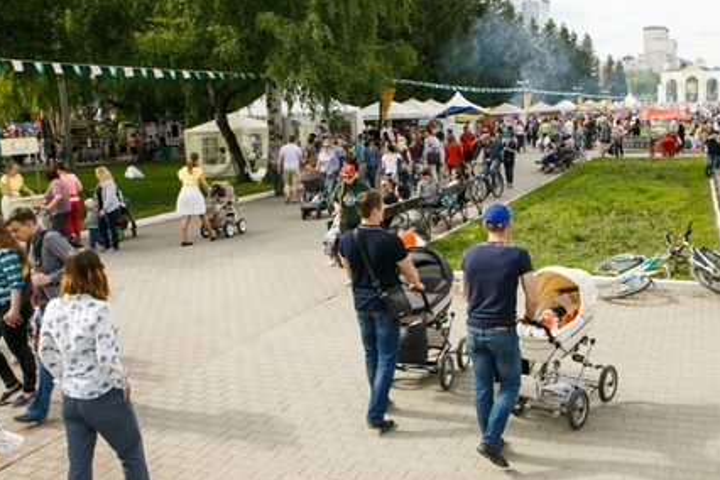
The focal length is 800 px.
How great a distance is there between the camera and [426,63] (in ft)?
175

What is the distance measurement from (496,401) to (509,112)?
4802 centimetres

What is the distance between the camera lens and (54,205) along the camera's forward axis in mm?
13194

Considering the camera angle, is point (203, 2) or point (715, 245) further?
point (203, 2)

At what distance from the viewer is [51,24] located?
2316 cm

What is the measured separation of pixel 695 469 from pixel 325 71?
59.4 ft

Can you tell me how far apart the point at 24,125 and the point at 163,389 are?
192 feet

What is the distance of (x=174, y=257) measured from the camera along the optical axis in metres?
15.0

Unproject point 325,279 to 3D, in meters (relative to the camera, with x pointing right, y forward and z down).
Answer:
(-0.53, 12.37, 0.61)

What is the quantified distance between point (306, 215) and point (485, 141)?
10043 mm

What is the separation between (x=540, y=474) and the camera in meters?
5.57

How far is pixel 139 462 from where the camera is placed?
195 inches

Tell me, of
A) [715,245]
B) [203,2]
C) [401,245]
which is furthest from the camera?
[203,2]

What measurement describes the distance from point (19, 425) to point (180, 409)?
1.32 metres

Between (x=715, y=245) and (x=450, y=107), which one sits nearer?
(x=715, y=245)

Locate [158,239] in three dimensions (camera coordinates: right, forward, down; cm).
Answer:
(-426, 1731, -2)

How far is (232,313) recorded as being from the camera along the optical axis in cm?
1069

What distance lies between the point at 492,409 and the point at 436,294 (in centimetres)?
205

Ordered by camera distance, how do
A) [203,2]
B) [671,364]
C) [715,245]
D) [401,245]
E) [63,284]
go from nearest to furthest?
[63,284] < [401,245] < [671,364] < [715,245] < [203,2]

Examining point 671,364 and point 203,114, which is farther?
point 203,114

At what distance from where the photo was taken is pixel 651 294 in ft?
34.7

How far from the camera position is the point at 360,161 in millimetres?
27210

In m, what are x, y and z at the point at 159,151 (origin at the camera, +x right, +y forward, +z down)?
(-11.66, 47.79, -5.19)
